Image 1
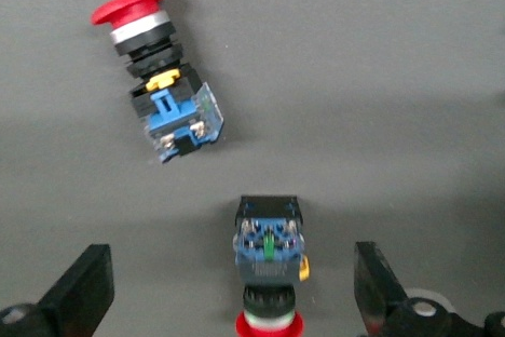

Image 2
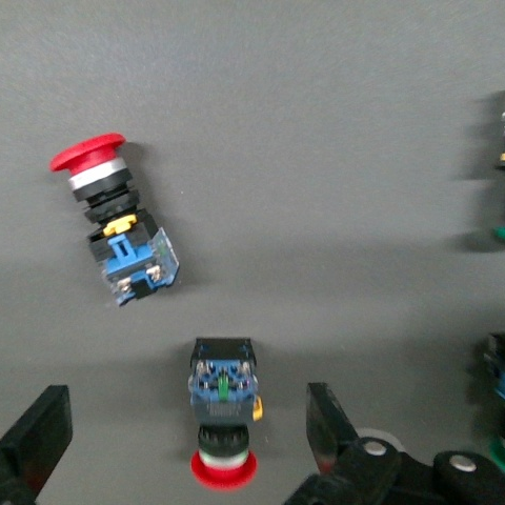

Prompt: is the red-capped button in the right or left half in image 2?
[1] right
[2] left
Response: [2]

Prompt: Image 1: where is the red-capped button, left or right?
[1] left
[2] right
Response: [1]

